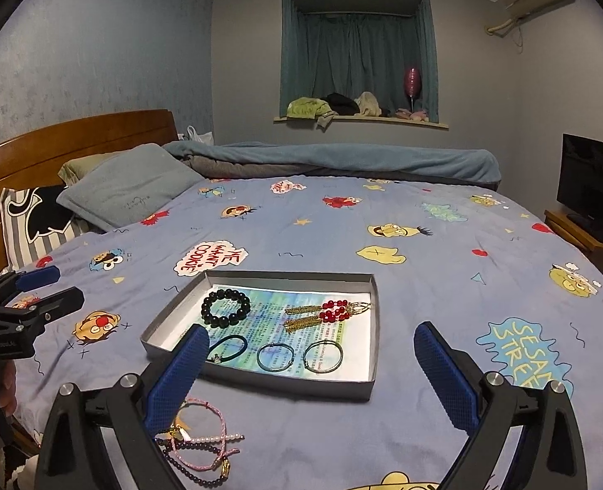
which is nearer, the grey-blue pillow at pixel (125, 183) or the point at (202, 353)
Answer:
The point at (202, 353).
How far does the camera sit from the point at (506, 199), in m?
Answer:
Roughly 0.807 m.
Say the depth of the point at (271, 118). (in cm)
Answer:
Roughly 222.1 cm.
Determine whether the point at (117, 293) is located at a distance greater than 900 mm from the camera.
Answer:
No.
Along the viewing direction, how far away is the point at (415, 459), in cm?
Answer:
Roughly 14.4 cm.
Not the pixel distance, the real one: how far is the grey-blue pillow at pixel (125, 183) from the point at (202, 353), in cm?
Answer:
Roughly 108.7 cm.
